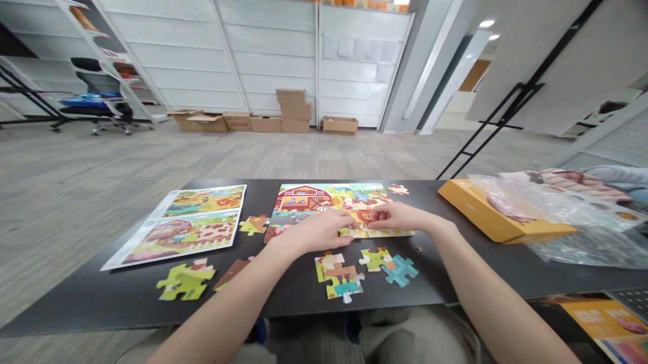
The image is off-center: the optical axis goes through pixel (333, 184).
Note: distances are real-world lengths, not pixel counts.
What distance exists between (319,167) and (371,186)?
1258 millimetres

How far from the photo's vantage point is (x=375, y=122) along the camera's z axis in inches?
110.58

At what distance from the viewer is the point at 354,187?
474 mm

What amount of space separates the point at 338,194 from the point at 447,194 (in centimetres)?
31.8

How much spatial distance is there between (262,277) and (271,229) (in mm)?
140

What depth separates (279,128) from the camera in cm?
246.0

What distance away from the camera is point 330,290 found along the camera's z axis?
9.44 inches

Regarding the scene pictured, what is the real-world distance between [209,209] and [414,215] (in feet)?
1.487

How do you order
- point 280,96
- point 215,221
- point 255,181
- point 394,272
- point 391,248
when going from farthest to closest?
1. point 280,96
2. point 255,181
3. point 215,221
4. point 391,248
5. point 394,272

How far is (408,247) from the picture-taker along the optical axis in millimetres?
318

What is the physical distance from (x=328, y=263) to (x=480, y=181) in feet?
1.548

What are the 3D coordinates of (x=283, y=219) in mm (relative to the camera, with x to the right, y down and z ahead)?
(-114, 105, 356)

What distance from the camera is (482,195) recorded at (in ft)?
1.284

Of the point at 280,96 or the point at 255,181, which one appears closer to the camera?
the point at 255,181

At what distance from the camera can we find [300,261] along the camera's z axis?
283 mm

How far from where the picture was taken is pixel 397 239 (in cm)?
33.7

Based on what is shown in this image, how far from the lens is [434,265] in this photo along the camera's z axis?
286 millimetres

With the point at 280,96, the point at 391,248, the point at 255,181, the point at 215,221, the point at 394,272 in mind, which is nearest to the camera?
the point at 394,272

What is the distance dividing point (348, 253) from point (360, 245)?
0.032m

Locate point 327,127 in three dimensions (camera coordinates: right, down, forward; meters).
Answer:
(-0.115, -1.242, 2.578)

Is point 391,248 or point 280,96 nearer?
point 391,248

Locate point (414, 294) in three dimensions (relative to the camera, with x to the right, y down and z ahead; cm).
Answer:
(12.6, 22.9, 24.5)
